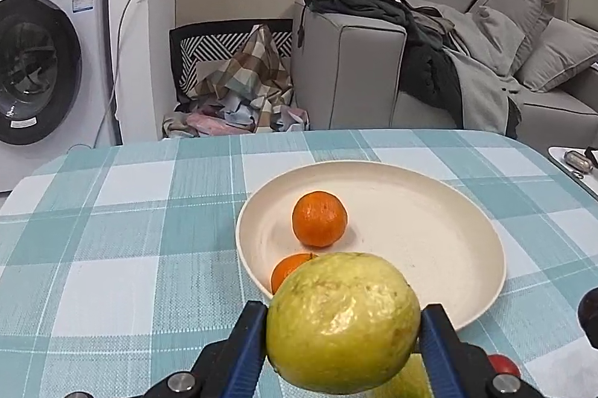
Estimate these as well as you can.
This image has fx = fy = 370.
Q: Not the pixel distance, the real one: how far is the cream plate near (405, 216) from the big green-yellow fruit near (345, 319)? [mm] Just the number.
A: 285
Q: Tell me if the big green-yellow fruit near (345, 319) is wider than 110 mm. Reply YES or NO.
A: NO.
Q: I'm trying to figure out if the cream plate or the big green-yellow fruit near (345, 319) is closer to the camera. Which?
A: big green-yellow fruit
